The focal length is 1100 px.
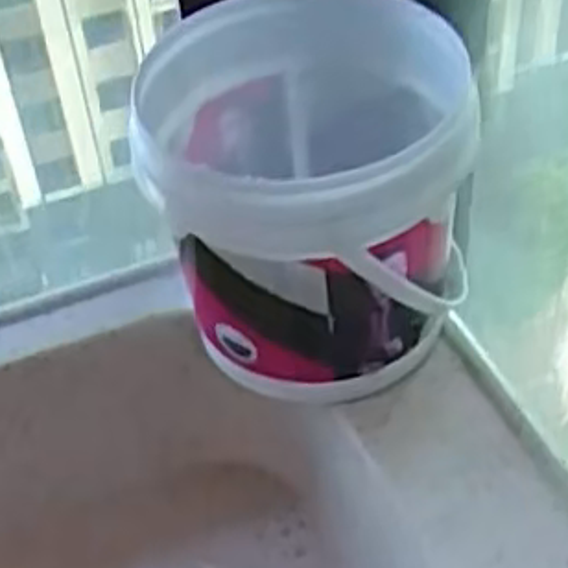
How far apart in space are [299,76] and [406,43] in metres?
0.05

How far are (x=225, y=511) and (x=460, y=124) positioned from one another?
0.28 metres

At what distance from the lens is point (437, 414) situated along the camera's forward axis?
518 millimetres

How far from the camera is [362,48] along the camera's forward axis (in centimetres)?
52.7

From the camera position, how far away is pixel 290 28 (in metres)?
0.52

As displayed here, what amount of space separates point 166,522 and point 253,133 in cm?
22.8

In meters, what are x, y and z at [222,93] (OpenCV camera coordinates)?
(-0.030, -0.093, 0.544)

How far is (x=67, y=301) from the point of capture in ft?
1.93

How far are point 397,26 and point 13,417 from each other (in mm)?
279

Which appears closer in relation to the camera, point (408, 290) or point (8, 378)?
point (408, 290)

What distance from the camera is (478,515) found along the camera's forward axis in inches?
18.74

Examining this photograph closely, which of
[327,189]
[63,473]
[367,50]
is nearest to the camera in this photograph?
[327,189]

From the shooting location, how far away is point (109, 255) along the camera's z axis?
0.61 meters

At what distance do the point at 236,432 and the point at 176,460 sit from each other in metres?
0.04

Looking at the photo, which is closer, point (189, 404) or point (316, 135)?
point (316, 135)

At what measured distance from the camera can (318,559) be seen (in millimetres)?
594

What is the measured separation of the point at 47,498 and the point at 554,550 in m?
0.29

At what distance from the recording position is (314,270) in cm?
45.9

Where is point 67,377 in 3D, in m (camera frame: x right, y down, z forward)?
(-0.114, 0.049, 0.579)

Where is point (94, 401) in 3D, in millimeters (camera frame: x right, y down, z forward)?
(-104, 64, 600)

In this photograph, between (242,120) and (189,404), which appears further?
(189,404)

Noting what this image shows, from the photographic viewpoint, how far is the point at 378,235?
0.45 metres

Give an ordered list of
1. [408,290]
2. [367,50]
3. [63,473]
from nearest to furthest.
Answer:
[408,290] → [367,50] → [63,473]
